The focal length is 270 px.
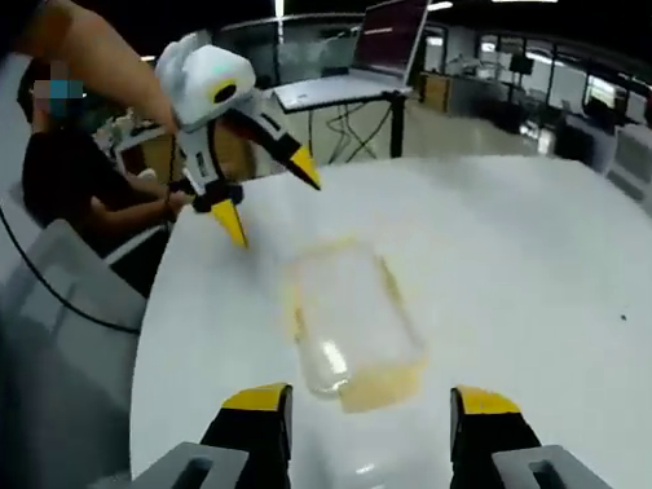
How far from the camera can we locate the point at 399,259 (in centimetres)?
31.2

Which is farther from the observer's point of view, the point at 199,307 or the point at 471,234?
the point at 471,234

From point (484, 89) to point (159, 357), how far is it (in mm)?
5521

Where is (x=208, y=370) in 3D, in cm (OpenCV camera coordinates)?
(-11.4, 11.4, 22.1)

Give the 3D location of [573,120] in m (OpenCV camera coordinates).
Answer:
(3.642, -2.068, 2.580)

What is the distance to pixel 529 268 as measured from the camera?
27.6cm

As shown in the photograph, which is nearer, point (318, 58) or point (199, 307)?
point (199, 307)

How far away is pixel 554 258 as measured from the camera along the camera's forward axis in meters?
0.283

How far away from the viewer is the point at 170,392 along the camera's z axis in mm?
203

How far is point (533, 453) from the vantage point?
0.134 feet

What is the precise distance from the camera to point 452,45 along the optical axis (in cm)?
398.0

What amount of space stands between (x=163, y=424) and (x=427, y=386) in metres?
0.241

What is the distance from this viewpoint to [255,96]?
24.9 centimetres

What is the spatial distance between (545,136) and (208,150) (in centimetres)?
504.1

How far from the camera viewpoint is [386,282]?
28.5 cm

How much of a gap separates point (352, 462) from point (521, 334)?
0.656ft

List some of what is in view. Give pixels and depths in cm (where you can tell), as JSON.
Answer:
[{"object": "seated person", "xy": [71, 173]}, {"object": "container", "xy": [351, 322], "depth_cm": 25.0}]

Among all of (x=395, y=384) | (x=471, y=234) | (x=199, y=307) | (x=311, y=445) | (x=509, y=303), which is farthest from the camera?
(x=471, y=234)
